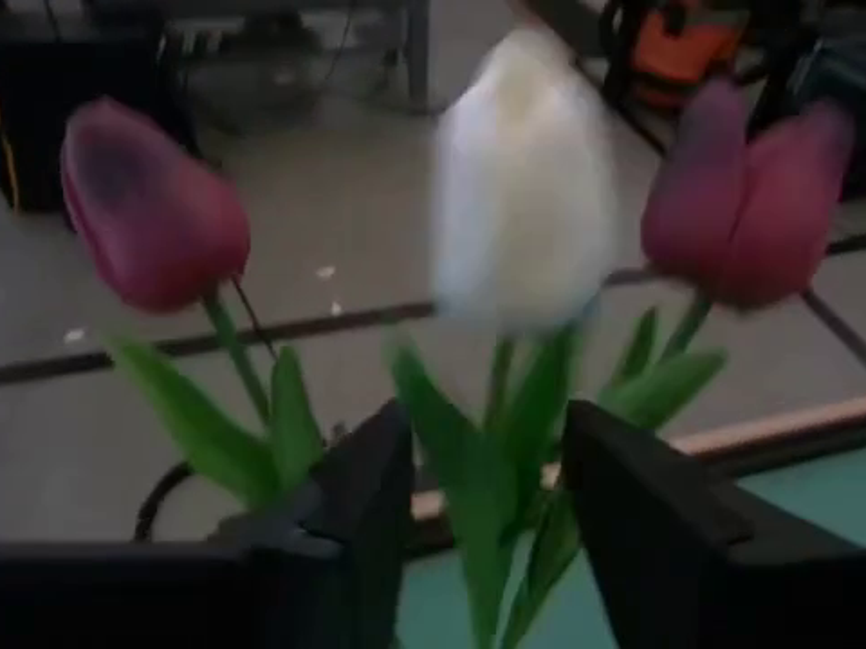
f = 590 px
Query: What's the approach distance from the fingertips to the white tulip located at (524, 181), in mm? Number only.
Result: 18
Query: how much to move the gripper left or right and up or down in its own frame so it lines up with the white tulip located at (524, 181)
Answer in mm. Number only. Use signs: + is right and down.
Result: 5, -44
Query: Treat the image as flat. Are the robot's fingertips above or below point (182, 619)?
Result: above
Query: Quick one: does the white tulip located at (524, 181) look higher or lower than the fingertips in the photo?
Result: higher
